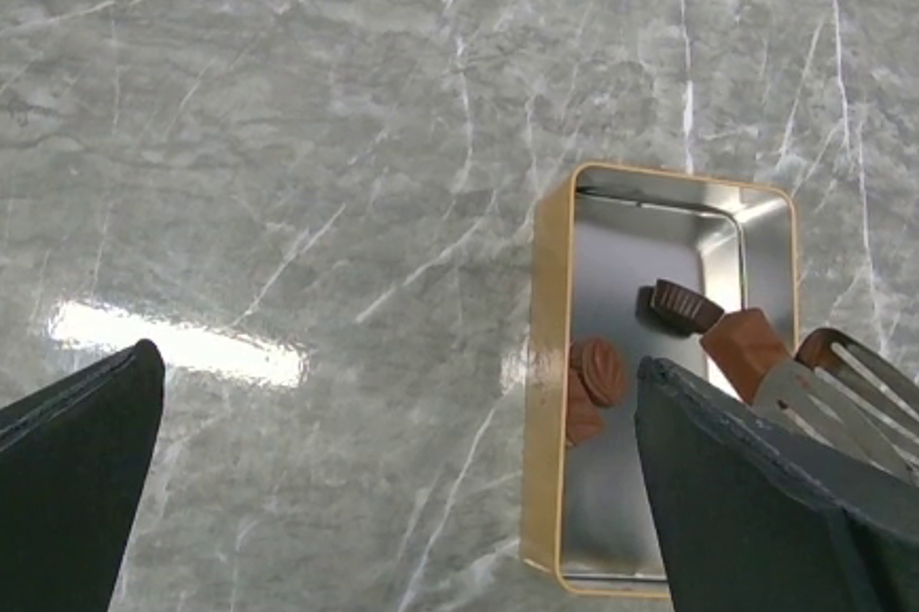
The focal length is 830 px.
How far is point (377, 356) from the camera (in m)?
0.396
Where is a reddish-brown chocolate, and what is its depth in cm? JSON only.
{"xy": [593, 356], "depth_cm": 39.9}
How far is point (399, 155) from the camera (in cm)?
41.7
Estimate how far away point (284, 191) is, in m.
0.402
